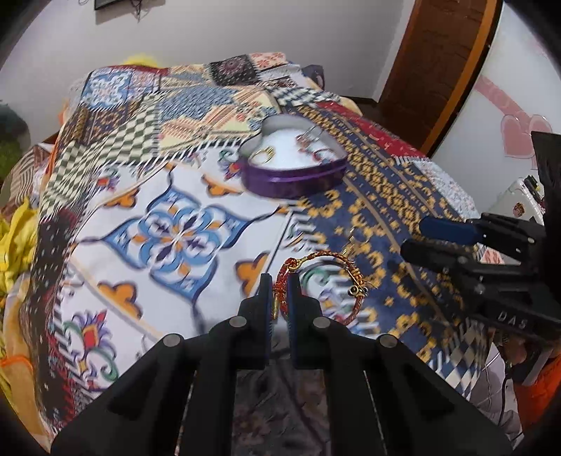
**From the camera's point of view, is the spot at <341, 232> or the spot at <214, 127> farther away?**
The spot at <214, 127>.

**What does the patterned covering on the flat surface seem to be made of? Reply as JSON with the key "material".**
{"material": "fabric"}

**Depth to the spot at <272, 230>, please.**
173 millimetres.

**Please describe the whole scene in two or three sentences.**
A flat surface covered in a patchwork of floral, checked and dotted patterns fills most of the view, with a purple container holding small items near its far end. Black gripper jaws reach in from the bottom edge near a beaded loop, and a hand in a red sleeve holds another black device at the right. A pale wall and a brown door or panel are visible in the background.

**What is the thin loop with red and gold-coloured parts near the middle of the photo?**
It looks like a beaded bracelet or similar piece of jewellery.

**Who's closer to the camera, the spot at <325, 152> or the spot at <408, 276>?**
The spot at <408, 276>.

**depth of the spot at <379, 95> relative to the purple heart-shaped tin at <295, 175>, how much more**
1540 millimetres.

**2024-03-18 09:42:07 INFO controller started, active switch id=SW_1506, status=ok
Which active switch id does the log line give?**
The active switch id is SW_1506.

